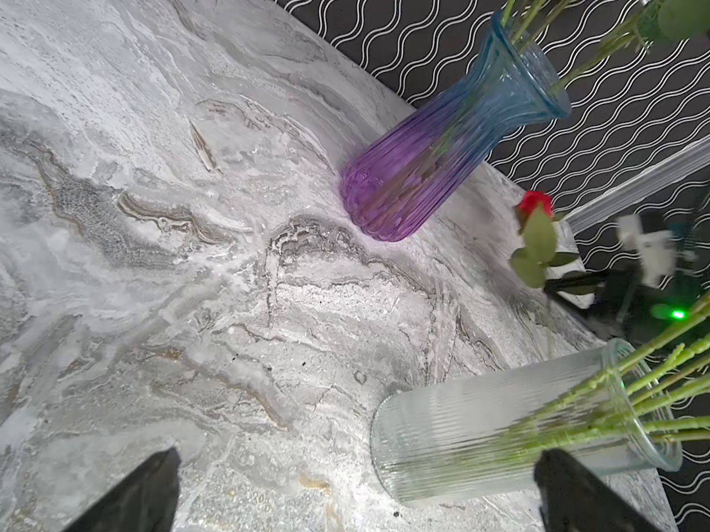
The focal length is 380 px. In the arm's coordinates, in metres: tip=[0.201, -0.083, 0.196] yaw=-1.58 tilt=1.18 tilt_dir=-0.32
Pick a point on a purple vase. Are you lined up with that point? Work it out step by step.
Purple vase: at (398, 181)
Spot straight below the gripper: (161, 515)
Offset right in the picture: about 0.132 m
Offset up in the picture: about 0.267 m
Picture right, in the arm's axes = (cos(yaw), sin(yaw)) = (cos(-1.58), sin(-1.58)) = (-0.009, -1.000)
Picture up, in the arm's axes = (-sin(yaw), cos(yaw)) = (1.000, -0.009)
Move = offset right * picture right + offset up * picture up = 0.132 * (-0.009, -1.000) + 0.267 * (1.000, -0.009) = (0.266, -0.134) m
Goal = tip + move = (0.201, -0.083) + (0.266, -0.134) = (0.467, -0.217) m
Length of the move = sqrt(0.266^2 + (-0.134)^2) = 0.298 m
Lined up (within 0.02 m)? 0.298 >= 0.02, so no
